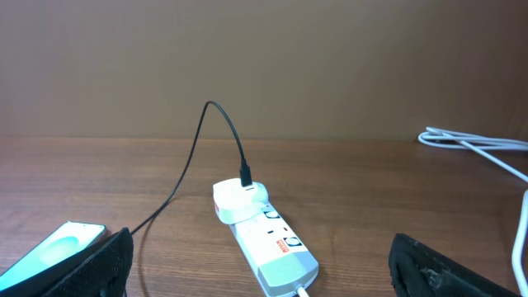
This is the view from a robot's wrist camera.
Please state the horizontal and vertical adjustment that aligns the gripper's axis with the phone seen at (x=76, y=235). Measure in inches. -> left: 9.7, down: 7.1
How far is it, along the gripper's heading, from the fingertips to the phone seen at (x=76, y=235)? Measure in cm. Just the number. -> 19.7
